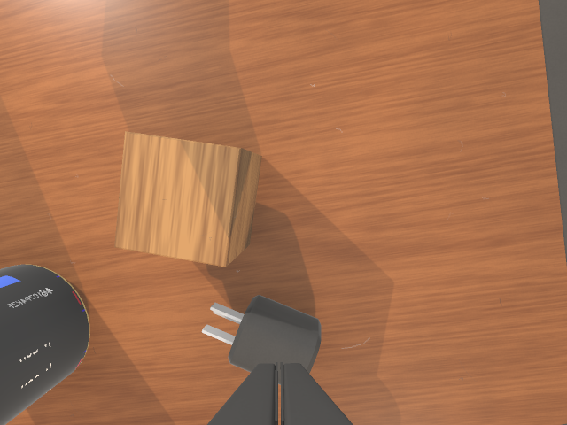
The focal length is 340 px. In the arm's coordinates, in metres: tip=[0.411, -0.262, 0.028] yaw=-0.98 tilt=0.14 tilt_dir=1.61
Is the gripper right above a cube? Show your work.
Cube: at (186, 198)
Where the gripper would land: (294, 302)
Offset right in the picture ≈ -0.039 m
Offset up in the picture ≈ 0.060 m
Picture right, in the arm's axes = (cos(yaw), sin(yaw)) = (cos(-0.98), sin(-0.98)) = (0.557, -0.830)
Picture up, in the arm's axes = (-sin(yaw), cos(yaw)) = (0.830, 0.557)
Move = offset right × picture right + offset up × picture up = -0.039 × (0.557, -0.830) + 0.060 × (0.830, 0.557) = (0.028, 0.066) m
Goal = tip + move = (0.411, -0.262) + (0.028, 0.066) = (0.439, -0.196) m
Length of the move = √(0.028² + 0.066²) = 0.072 m
Lined up (within 0.02 m)? 0.072 ≥ 0.02, so no
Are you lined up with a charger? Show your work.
Charger: at (269, 335)
Where the gripper would land: (294, 302)
Offset right in the picture ≈ -0.009 m
Offset up in the picture ≈ -0.004 m
Picture right, in the arm's axes = (cos(yaw), sin(yaw)) = (cos(-0.98), sin(-0.98)) = (0.557, -0.830)
Picture up, in the arm's axes = (-sin(yaw), cos(yaw)) = (0.830, 0.557)
Move = offset right × picture right + offset up × picture up = -0.009 × (0.557, -0.830) + (-0.004) × (0.830, 0.557) = (-0.008, 0.005) m
Goal = tip + move = (0.411, -0.262) + (-0.008, 0.005) = (0.403, -0.257) m
Length of the move = √((-0.008)² + 0.005²) = 0.009 m
Lined up (within 0.02 m)? 0.009 < 0.02, so yes
